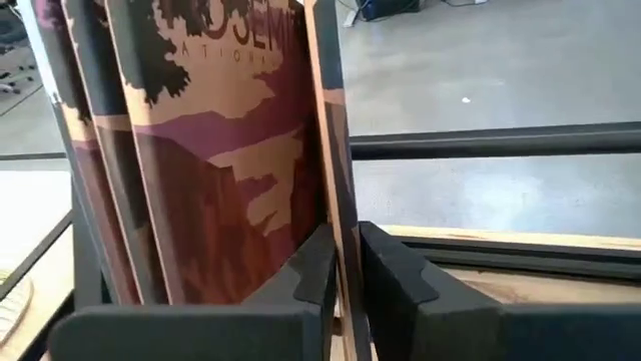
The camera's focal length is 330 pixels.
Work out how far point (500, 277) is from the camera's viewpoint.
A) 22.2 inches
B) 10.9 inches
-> B
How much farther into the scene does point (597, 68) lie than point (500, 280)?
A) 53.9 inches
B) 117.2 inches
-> A
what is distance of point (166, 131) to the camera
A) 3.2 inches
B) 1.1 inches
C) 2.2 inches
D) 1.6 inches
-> A
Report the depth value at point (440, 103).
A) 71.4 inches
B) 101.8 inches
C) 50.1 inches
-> A
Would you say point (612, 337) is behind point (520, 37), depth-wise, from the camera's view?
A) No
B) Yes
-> A
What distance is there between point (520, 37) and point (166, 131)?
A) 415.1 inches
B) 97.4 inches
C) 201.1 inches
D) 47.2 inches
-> B
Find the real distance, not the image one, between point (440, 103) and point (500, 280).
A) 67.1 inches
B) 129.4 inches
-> A
